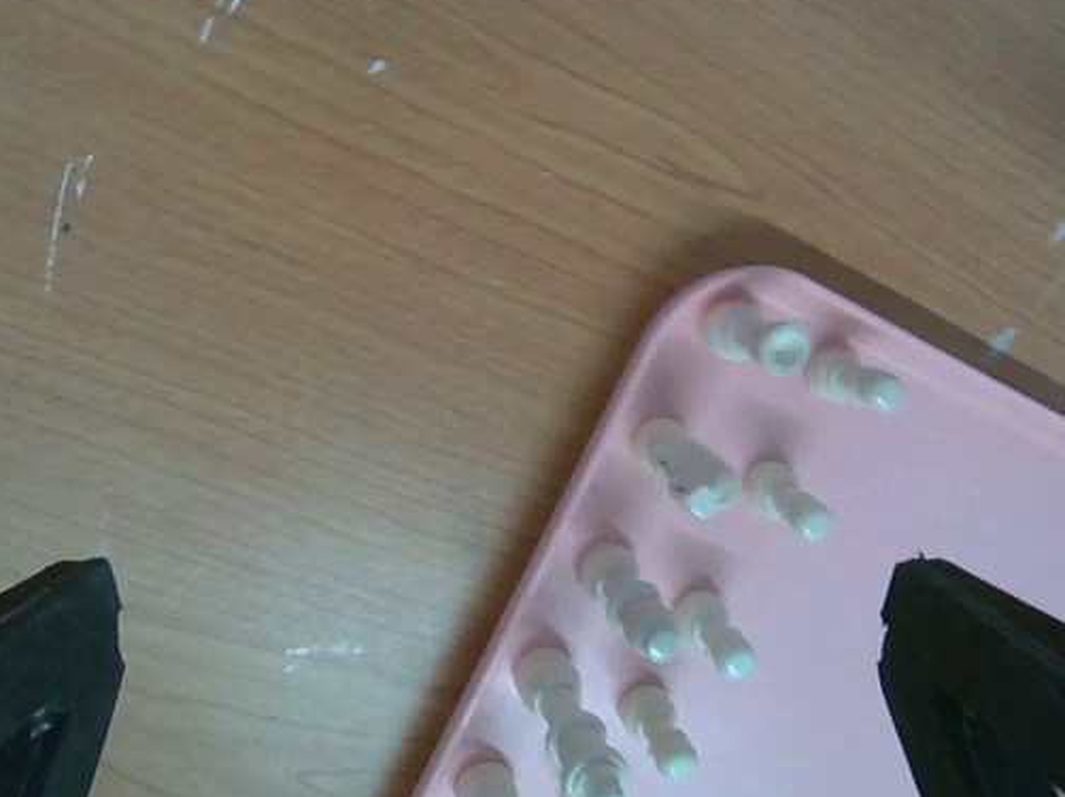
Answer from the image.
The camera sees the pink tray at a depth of 263 millimeters.
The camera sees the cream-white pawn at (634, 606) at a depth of 210 millimeters.
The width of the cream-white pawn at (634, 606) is 14 millimeters.
